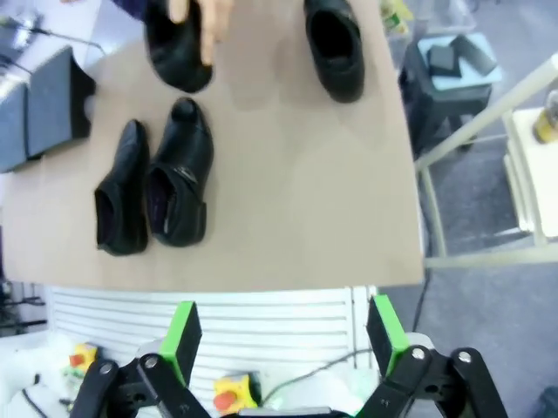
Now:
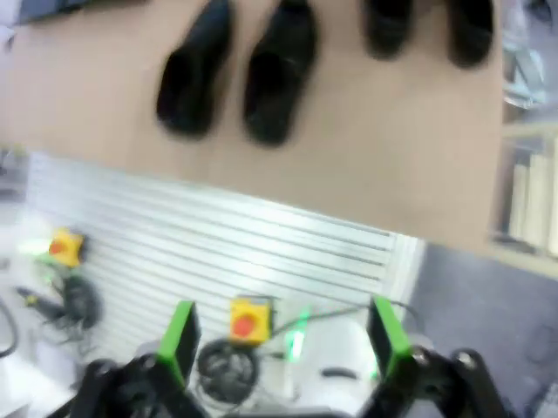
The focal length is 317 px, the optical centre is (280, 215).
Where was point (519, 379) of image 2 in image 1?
out of view
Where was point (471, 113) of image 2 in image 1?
[365, 145]
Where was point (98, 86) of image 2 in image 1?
[68, 221]
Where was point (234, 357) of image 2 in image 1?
out of view
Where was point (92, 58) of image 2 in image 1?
[60, 198]
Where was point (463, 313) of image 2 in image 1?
[500, 327]
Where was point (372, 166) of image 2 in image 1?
[280, 234]
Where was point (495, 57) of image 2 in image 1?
[379, 74]
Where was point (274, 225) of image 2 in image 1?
[236, 306]
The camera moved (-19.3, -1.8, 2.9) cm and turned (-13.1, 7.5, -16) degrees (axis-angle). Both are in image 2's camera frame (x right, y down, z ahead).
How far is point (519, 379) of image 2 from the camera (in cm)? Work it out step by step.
In image 1: out of view, so can't triangulate
Depth ≈ 124.3 cm
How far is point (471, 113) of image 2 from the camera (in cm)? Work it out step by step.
In image 1: (365, 145)
Lens distortion: too large to triangulate
Depth ≈ 42.5 cm
